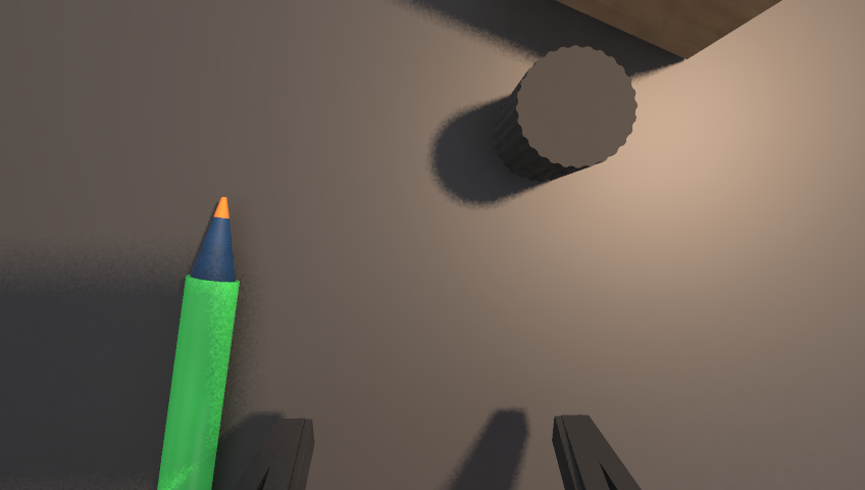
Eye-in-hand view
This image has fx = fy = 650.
sideways offset the cap vs gripper
A rough figure will do. Tell me briefly.
Close to 2cm to the right.
left/right distance from the fingertips to the spot at pixel (834, 185)
A rough figure will do. Tell me briefly.
Close to 8cm to the right.
Figure out whether the spot at pixel (268, 131) lies left or right of the hand. Tell me briefly.
Hmm, left.
Distance from the end of the fingers to the spot at pixel (745, 298), please. A rough figure will do. Tell me briefly.
Around 7cm to the spot at pixel (745, 298).
Along the tool's pointing axis, how far past the tip is the cap? A rough figure will do. Tell me briefly.
1cm in the pointing direction.
